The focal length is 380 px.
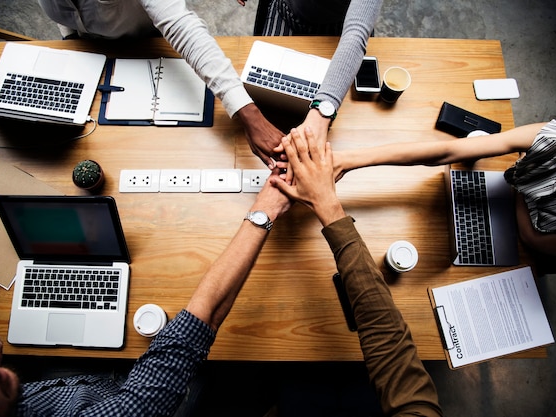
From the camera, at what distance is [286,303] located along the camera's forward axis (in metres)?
1.24

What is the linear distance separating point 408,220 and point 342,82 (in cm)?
52

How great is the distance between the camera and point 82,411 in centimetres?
100

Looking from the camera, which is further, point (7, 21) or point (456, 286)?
point (7, 21)

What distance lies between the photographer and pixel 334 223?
1.13 metres

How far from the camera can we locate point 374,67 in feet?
4.70

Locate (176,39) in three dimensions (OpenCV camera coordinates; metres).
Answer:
(-0.36, -0.59, 1.34)

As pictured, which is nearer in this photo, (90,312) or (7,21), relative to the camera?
(90,312)

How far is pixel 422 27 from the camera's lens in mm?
2581

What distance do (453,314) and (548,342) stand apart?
11.4 inches

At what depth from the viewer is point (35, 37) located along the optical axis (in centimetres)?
246

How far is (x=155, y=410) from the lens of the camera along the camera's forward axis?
3.07ft

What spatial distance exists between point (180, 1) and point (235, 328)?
3.72 ft

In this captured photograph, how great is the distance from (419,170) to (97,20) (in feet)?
4.29

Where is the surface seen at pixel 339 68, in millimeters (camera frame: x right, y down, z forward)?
(206, -470, 1296)

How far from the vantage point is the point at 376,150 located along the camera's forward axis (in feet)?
4.27

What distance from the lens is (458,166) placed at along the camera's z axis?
1359mm

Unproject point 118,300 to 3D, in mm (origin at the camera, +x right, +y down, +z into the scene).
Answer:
(-501, 289, 1200)

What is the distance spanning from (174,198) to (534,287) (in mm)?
1215

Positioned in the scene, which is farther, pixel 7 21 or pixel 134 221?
pixel 7 21

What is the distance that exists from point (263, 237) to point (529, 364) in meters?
1.73
